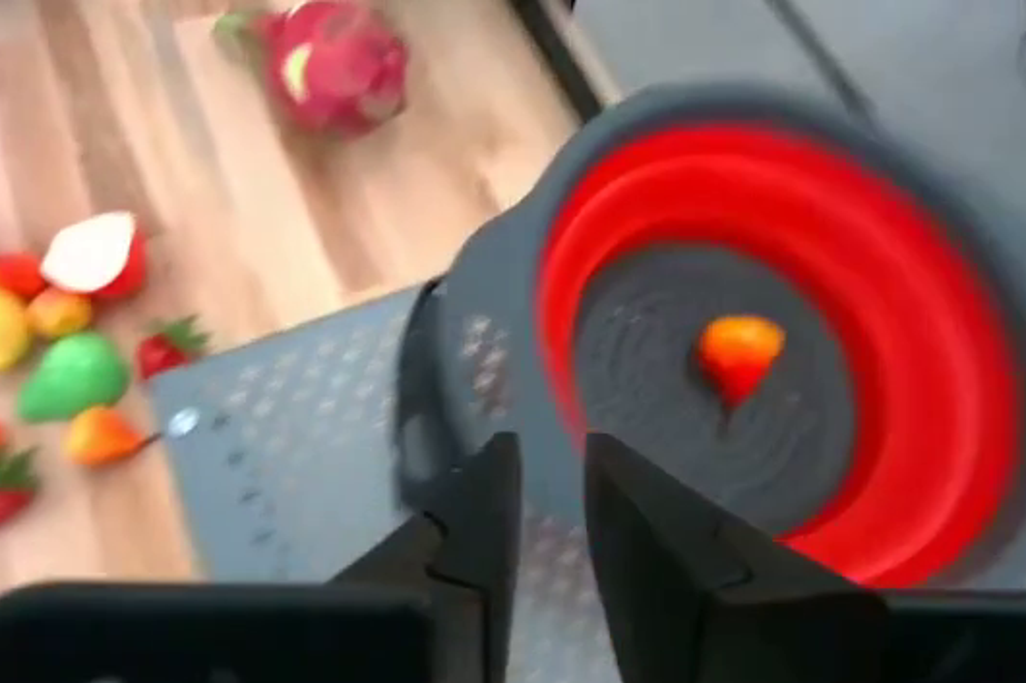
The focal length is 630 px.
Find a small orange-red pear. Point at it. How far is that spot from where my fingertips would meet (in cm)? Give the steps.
Where the fingertips would meet: at (556, 459), depth ≈ 10.9 cm
Small orange-red pear: at (740, 345), depth ≈ 27.0 cm
Ahead = object depth - fingertip depth = 27.0 - 10.9 = 16.1 cm
Right of the fingertips ≈ 9.5 cm
Down from the fingertips ≈ -2.2 cm
Total distance = √(ahead² + right² + down²) = √(16.1² + 9.5² + (-2.2)²) = 18.8 cm
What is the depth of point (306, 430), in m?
0.252
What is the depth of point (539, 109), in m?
0.504
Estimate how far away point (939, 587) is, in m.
0.189
